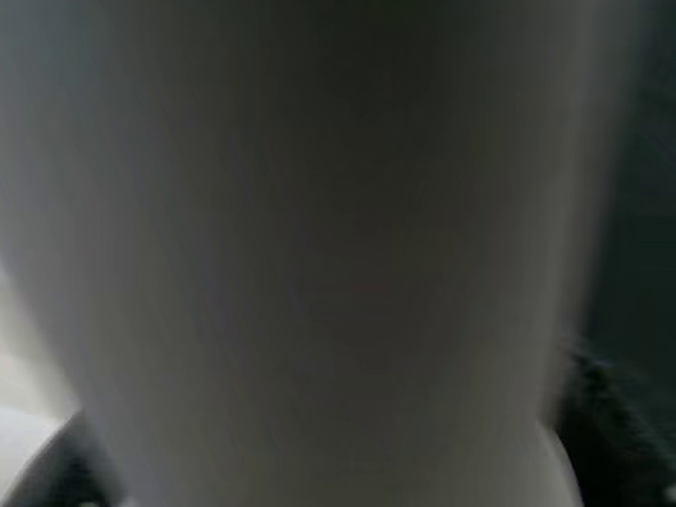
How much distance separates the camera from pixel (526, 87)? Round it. 0.07 meters
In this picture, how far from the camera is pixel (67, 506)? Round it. 0.06 meters
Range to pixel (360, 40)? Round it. 0.04 meters
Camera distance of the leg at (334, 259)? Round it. 0.05 meters
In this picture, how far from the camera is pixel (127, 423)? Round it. 0.06 meters
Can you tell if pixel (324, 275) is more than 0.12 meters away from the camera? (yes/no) No
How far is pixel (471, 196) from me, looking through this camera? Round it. 0.05 meters
